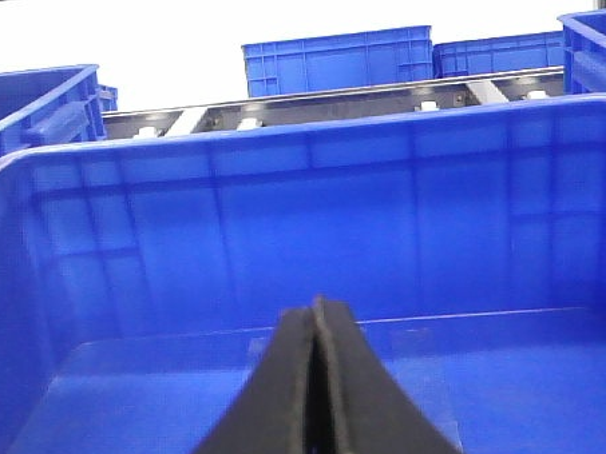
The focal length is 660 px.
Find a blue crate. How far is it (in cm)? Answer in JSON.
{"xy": [388, 56], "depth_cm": 147.0}
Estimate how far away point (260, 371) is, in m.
0.090
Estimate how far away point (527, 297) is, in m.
0.482
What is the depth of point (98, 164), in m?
0.461
